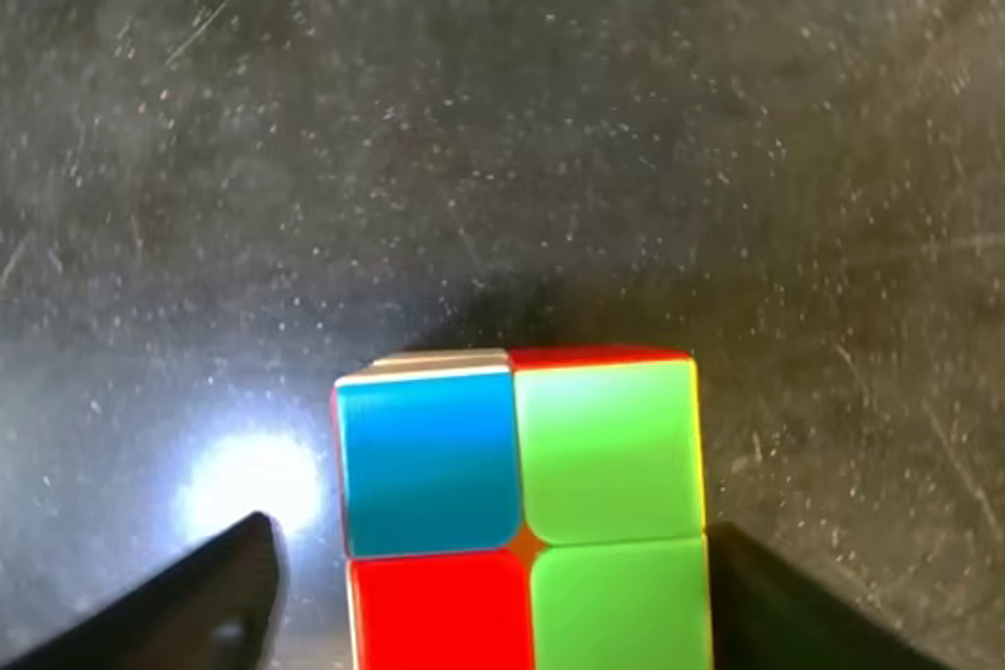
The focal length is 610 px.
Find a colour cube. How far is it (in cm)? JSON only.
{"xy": [523, 490], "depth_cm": 8.0}
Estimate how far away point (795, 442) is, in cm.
13.0
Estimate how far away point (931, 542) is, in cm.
13.0
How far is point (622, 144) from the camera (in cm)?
12.9
